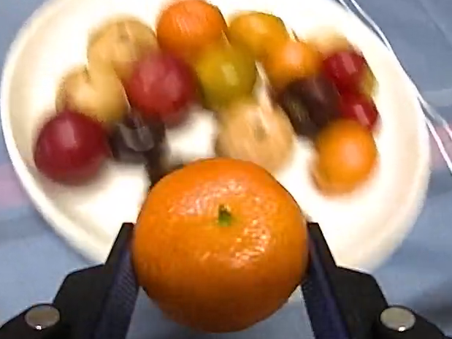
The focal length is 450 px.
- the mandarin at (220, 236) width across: 43 mm.
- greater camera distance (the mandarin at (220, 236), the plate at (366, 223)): The plate.
